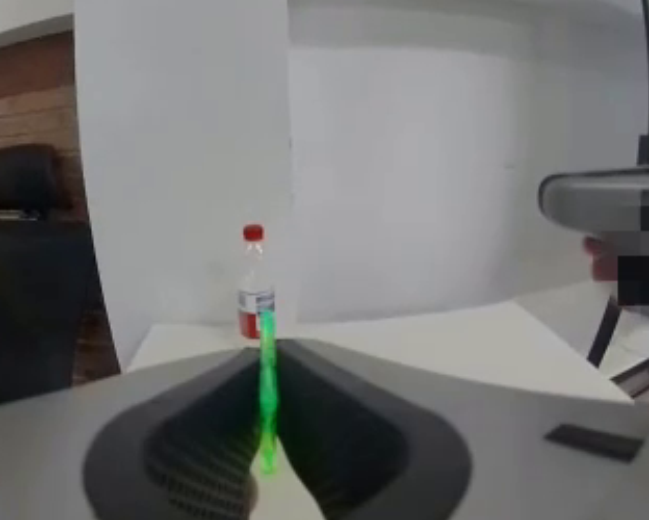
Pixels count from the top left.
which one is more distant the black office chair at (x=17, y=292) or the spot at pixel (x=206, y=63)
black office chair at (x=17, y=292)
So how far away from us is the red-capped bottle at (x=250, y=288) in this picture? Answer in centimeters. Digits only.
49.3
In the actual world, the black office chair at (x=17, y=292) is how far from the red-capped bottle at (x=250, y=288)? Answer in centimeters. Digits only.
56.1
